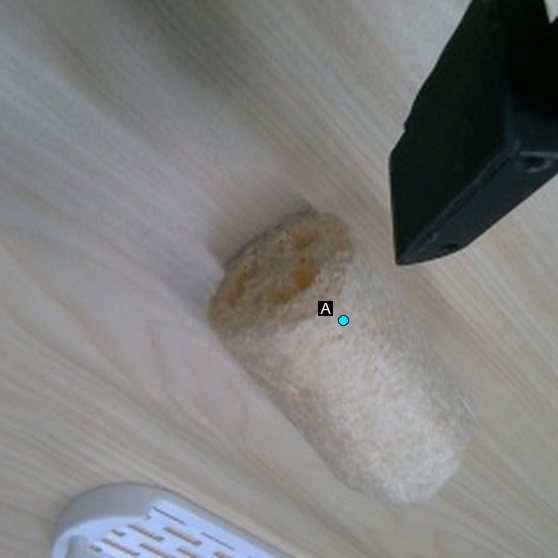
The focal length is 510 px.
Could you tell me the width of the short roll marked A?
Maybe 4.4 cm.

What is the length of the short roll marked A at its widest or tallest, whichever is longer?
Roughly 9.1 cm at its longest.

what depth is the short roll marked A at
Close to 12.0 cm.

